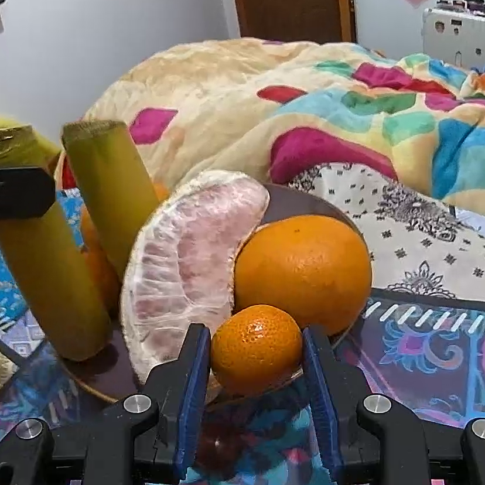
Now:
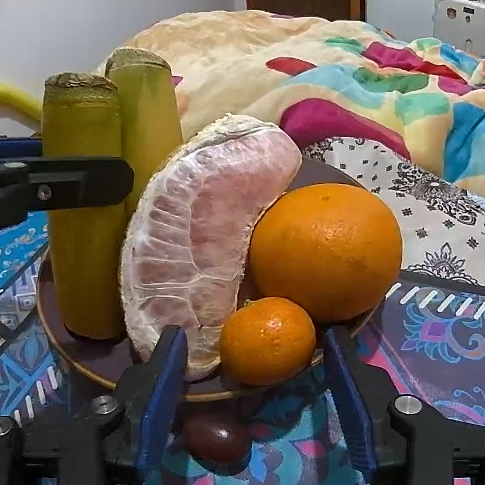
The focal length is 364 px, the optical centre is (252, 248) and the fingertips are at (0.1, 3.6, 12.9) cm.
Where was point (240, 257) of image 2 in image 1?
[227, 286]
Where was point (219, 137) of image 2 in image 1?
[194, 190]
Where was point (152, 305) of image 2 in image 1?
[152, 337]
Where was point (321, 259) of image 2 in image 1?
[296, 285]
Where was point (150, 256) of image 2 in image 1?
[145, 294]
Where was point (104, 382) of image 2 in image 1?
[111, 400]
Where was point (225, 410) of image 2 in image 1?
[218, 421]
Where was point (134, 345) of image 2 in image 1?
[137, 376]
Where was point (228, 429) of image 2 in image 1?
[221, 439]
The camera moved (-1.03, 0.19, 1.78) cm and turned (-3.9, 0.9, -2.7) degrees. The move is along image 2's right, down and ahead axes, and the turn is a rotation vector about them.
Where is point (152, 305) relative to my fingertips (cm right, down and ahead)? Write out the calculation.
In image 1: (152, 337)
Lens distortion: too large to triangulate
Estimated depth ≈ 12.7 cm
Right of the camera ≈ -3.6 cm
Down from the camera ≈ 2.1 cm
Offset = (right, down, depth) - fingertips = (-3.6, 2.1, 12.7) - (0.1, 3.6, 12.9) = (-3.7, -1.5, -0.2) cm
Between the fingers? maybe
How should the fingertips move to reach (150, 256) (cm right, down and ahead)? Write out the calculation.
In image 1: (145, 294)
Lens distortion: too large to triangulate
Estimated depth ≈ 12.8 cm
Right of the camera = (x - centre x) × depth / focal length = (150 - 252) × 12.8 / 364 = -3.6 cm
Down from the camera = (y - centre y) × depth / focal length = (256 - 248) × 12.8 / 364 = 0.3 cm
Offset = (right, down, depth) - fingertips = (-3.6, 0.3, 12.8) - (0.1, 3.6, 12.9) = (-3.7, -3.3, -0.1) cm
Between the fingers? no
